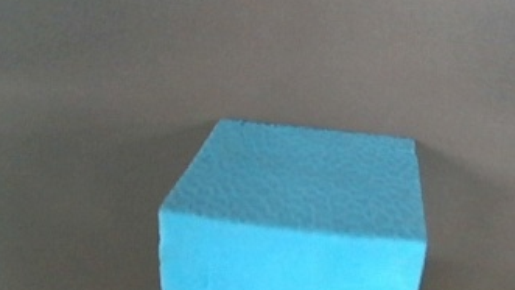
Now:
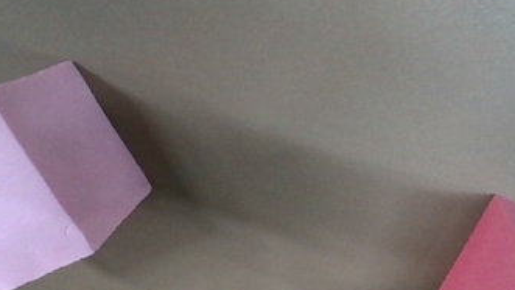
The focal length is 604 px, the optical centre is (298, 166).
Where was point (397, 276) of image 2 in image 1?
out of view
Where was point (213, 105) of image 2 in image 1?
out of view
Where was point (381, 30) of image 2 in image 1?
out of view
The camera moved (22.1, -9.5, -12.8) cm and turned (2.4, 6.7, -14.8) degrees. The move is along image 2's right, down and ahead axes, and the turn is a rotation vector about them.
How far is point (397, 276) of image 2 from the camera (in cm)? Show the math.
In image 1: out of view, so can't triangulate
Depth ≈ 25.6 cm
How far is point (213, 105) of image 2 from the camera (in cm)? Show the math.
In image 1: out of view, so can't triangulate
Depth ≈ 23.9 cm
